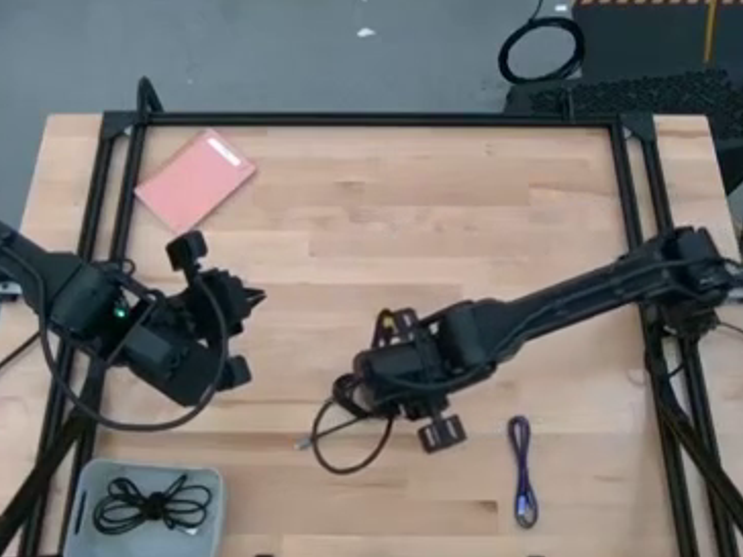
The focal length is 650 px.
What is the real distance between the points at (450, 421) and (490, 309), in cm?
20.6
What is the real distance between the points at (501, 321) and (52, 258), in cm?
44.2
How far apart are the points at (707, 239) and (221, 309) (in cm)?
51.5
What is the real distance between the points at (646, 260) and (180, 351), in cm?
45.6
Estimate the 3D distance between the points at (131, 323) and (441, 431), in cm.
39.4
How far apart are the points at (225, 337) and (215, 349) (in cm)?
2.0
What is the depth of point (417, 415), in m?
0.819
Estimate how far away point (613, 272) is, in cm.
64.9
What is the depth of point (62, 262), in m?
0.611
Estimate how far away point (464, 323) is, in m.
0.668
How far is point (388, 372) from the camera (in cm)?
67.8
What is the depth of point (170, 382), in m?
0.595
